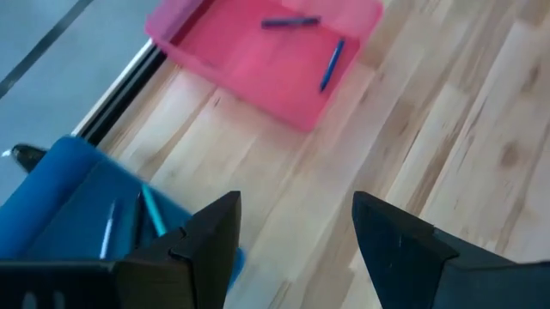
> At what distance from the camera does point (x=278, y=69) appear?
About 40.2 centimetres
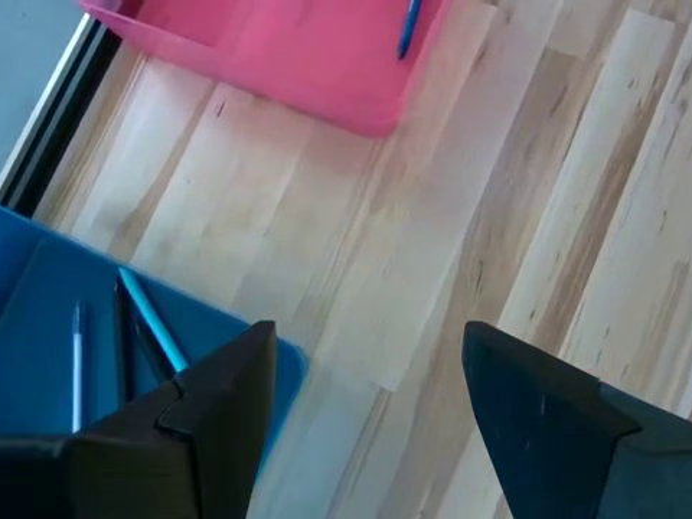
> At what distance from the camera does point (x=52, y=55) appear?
About 145.1 centimetres
